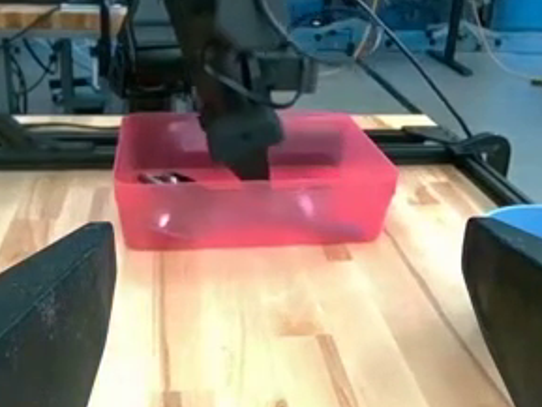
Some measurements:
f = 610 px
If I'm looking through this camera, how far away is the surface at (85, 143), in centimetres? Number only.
70.3
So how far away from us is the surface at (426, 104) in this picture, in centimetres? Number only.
355.4
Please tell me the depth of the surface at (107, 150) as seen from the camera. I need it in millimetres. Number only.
686
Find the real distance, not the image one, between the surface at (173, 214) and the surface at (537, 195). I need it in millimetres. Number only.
2456
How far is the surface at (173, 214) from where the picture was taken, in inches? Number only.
20.6
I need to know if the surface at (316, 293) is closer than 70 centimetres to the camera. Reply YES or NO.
YES
